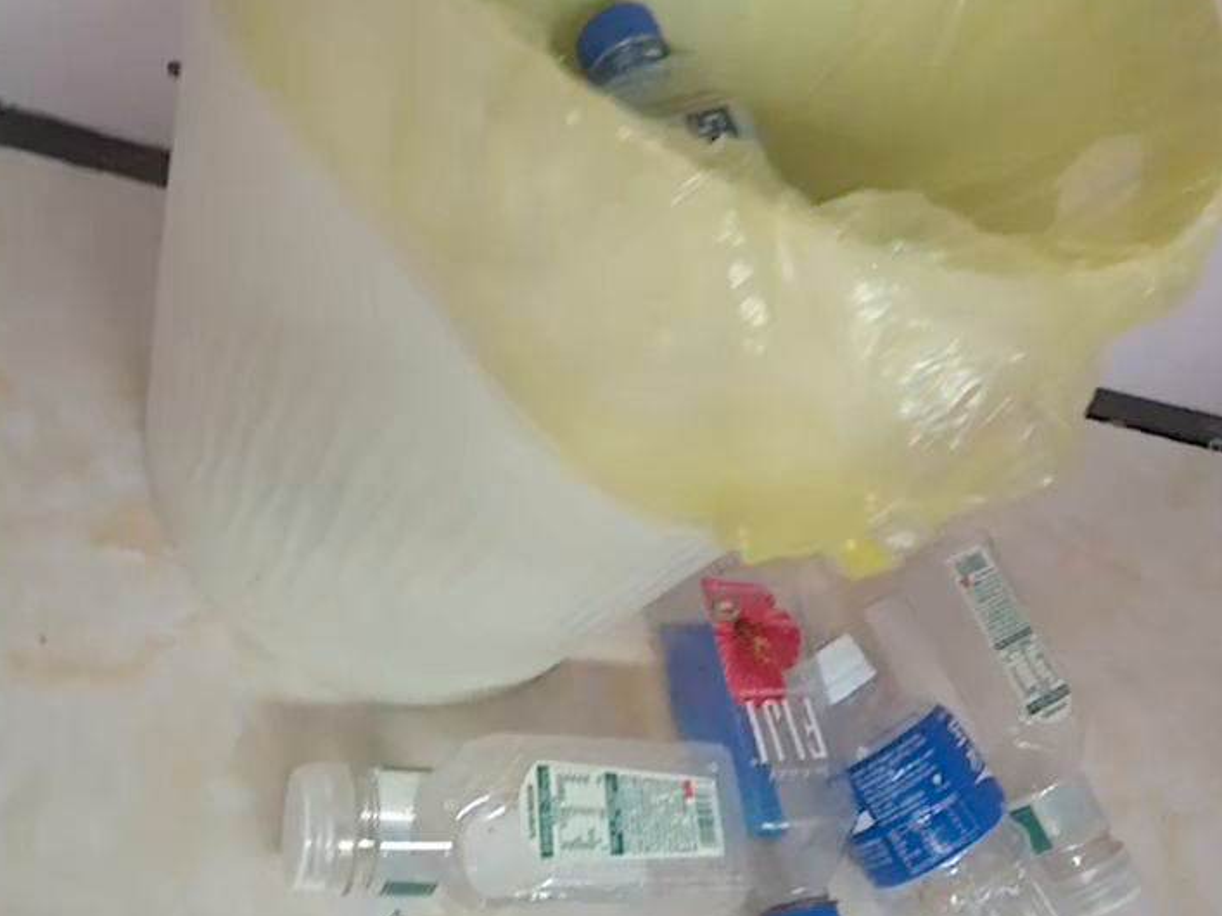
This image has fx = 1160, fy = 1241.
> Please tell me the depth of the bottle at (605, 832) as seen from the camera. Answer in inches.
About 15.7in.
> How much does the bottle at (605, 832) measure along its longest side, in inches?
Roughly 6.5in.
